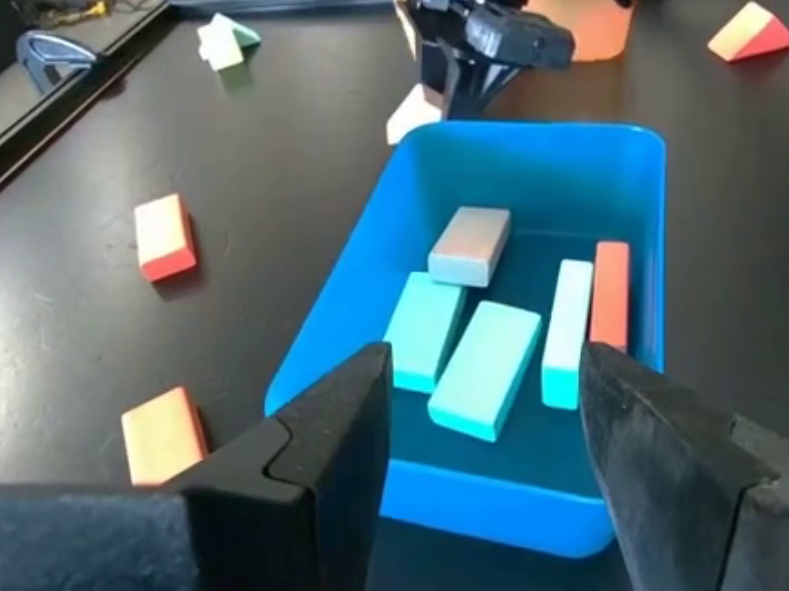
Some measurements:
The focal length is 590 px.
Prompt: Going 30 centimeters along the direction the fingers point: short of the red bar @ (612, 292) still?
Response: nope

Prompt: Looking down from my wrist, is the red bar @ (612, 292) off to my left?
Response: nope

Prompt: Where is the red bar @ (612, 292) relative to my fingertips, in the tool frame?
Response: right 6.4 centimeters, then down 4.1 centimeters, then forward 13.9 centimeters

